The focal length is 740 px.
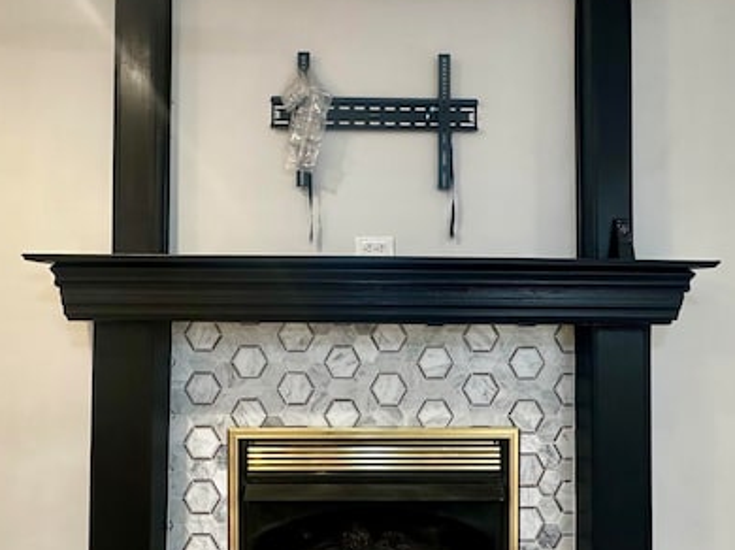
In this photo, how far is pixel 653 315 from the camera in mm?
2009

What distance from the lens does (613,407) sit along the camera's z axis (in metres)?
2.03

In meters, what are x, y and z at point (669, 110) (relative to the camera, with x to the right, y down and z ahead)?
(0.91, -0.49, 2.24)

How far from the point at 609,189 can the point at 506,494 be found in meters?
0.93

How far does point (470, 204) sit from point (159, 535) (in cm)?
130

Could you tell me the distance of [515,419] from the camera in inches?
85.5

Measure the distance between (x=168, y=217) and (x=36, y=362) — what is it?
58 cm

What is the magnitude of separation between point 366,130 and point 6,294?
1.16 meters

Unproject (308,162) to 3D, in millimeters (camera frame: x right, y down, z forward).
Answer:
(-170, -320, 2134)

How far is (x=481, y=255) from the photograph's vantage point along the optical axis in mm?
2188

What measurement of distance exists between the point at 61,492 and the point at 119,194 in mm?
887

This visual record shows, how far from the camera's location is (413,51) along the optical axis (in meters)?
2.22

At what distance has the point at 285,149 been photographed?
7.20 ft

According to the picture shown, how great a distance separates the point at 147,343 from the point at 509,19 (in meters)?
1.41

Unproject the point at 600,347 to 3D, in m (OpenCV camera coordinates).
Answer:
(0.64, 0.20, 2.03)

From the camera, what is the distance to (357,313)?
6.58 ft

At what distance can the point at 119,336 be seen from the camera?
2.00 metres

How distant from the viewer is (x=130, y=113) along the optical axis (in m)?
2.07
